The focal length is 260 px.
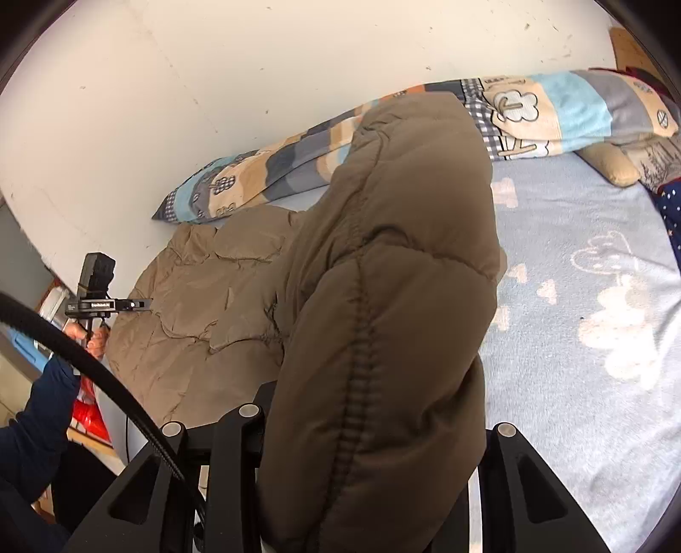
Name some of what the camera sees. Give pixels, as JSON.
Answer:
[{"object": "jacket", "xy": [204, 314]}, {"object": "beige pillow", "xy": [613, 166]}]

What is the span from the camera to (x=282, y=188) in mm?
691

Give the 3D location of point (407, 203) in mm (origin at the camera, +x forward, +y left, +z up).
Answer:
(75, -22, 27)

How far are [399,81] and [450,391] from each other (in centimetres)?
102.6

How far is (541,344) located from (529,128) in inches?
15.62

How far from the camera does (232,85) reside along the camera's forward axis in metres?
0.853

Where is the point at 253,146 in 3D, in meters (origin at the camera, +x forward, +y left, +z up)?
(1.119, 0.413, 0.728)

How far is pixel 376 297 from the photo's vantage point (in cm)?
6.7

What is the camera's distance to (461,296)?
6.6cm

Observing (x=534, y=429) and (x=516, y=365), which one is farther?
(x=516, y=365)

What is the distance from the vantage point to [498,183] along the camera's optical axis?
0.376 metres

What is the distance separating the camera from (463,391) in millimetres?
62

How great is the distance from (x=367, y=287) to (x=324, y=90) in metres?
1.088

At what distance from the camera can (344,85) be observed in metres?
0.770

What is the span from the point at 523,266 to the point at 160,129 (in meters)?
1.425

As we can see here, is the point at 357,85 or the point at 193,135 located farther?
the point at 193,135

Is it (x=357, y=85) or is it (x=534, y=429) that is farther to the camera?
(x=357, y=85)

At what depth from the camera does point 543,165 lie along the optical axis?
348 millimetres
